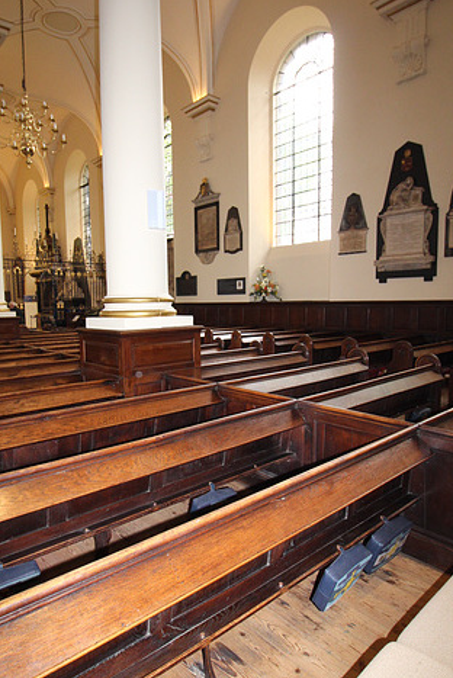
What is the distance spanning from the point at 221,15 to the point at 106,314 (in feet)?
31.5

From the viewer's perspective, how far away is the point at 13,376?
3.32 m

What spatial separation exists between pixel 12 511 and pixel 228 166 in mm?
10005

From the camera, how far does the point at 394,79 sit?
746cm

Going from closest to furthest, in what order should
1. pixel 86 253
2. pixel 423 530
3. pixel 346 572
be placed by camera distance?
pixel 346 572, pixel 423 530, pixel 86 253

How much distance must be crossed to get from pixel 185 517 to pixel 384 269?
6.35 meters

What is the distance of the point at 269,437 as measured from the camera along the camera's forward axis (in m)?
2.77

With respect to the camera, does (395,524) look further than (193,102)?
No

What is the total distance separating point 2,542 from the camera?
172 cm

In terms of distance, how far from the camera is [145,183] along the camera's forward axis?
337cm

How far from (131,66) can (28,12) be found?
9.32 meters

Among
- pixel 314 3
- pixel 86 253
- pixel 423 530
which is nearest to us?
pixel 423 530

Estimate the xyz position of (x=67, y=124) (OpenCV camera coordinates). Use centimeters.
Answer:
(-565, -761, 1545)

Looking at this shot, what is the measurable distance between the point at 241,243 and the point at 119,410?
8.09 meters

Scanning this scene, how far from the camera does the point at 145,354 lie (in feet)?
10.9

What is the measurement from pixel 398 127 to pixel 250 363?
552 centimetres

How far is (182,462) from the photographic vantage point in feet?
6.27

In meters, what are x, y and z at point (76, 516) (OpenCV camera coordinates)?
(-0.67, 0.79, 1.94)

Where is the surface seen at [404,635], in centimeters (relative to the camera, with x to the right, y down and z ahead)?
(48, 80, 124)

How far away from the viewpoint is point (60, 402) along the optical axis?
2804 millimetres

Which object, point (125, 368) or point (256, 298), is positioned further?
point (256, 298)

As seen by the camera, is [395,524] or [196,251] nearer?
[395,524]

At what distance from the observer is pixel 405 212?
24.1 feet
